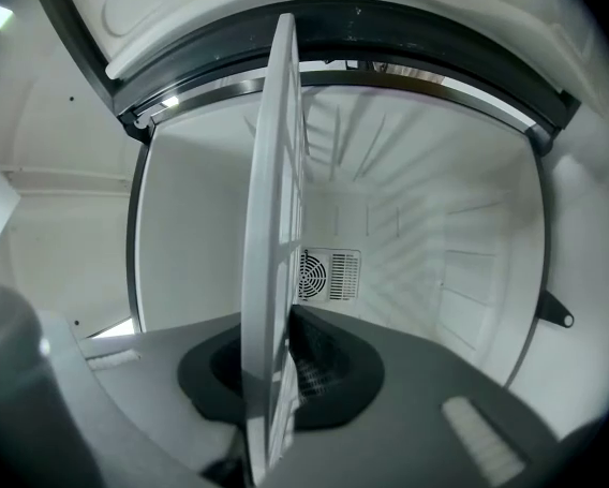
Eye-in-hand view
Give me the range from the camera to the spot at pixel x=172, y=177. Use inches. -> 5.6 in
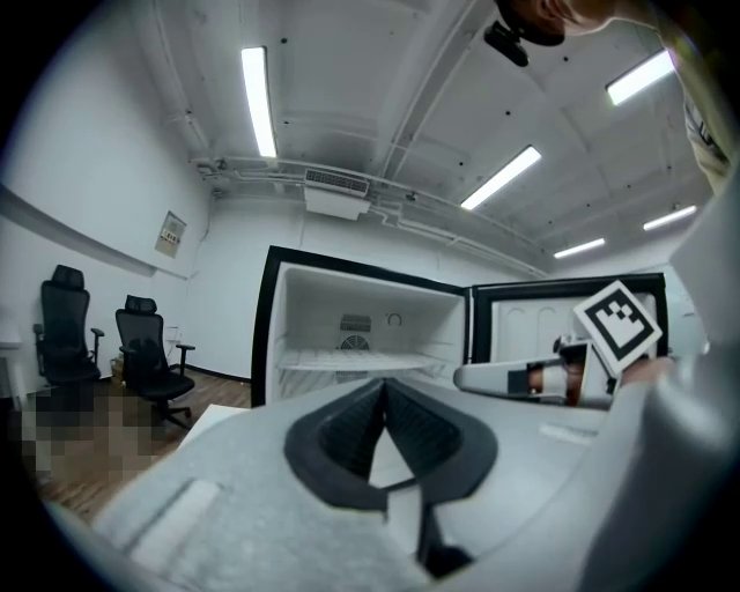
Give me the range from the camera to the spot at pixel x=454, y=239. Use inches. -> 120.0 in
